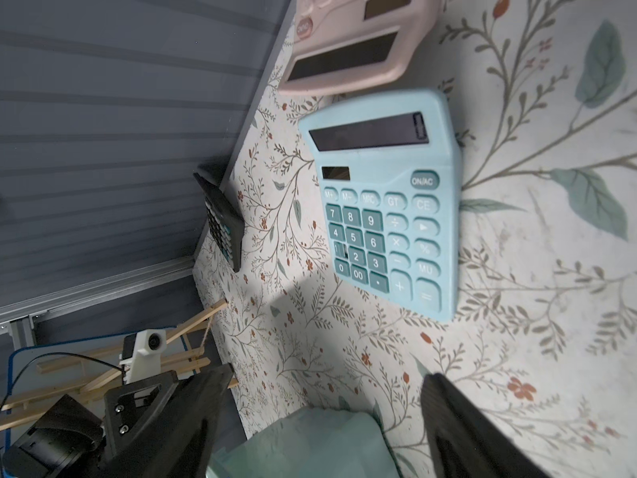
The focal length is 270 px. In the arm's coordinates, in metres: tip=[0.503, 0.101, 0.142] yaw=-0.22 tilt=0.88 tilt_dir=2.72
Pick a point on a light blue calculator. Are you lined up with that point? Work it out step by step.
Light blue calculator: pixel (387, 206)
Spot straight below the gripper: (478, 277)
Gap right in the picture ~ -0.057 m
Gap up in the picture ~ 0.038 m
Picture right, in the arm's axes = (cos(yaw), sin(yaw)) = (cos(-0.22), sin(-0.22)) = (0.976, -0.218)
Picture up, in the arm's axes = (-sin(yaw), cos(yaw)) = (0.218, 0.976)
Move = gap right * picture right + gap up * picture up = -0.057 * (0.976, -0.218) + 0.038 * (0.218, 0.976) = (-0.047, 0.050) m
New position = tip + move = (0.503, 0.101) + (-0.047, 0.050) = (0.456, 0.151) m
Distance to move = sqrt((-0.047)**2 + 0.050**2) = 0.069 m
Lined up (within 0.02 m)? 0.069 >= 0.02, so no
